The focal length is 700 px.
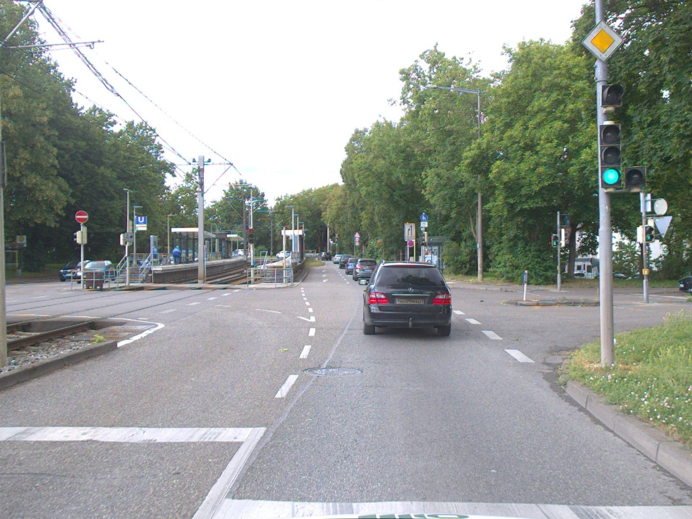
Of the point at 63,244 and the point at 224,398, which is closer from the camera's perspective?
the point at 224,398

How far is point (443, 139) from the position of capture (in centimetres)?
4441

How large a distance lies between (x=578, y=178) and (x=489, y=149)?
5123mm

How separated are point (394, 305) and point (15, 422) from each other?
747 cm

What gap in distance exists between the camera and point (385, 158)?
223 feet

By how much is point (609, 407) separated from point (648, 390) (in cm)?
47

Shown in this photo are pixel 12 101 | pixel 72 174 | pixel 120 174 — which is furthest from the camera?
pixel 120 174

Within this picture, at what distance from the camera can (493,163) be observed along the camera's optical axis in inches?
1514

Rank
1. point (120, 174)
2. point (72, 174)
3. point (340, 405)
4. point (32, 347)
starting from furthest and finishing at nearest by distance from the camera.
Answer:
point (120, 174) → point (72, 174) → point (32, 347) → point (340, 405)

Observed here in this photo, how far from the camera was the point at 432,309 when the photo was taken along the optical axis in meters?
13.0

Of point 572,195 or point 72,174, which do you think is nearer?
point 572,195

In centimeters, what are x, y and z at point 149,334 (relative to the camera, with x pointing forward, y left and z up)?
(1396, 386, -141)

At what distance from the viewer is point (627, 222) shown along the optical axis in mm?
42132

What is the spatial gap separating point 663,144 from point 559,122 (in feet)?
82.0

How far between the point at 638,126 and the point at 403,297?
5375 millimetres

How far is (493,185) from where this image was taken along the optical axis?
3892cm

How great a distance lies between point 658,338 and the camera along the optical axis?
36.4ft

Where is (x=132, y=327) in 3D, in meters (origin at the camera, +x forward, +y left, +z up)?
(15.40, 4.62, -1.40)

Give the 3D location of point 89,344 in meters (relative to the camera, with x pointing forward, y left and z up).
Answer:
(12.61, 4.55, -1.43)

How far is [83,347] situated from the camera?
12229 millimetres

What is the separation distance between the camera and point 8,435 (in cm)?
627

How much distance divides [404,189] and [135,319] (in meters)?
44.4
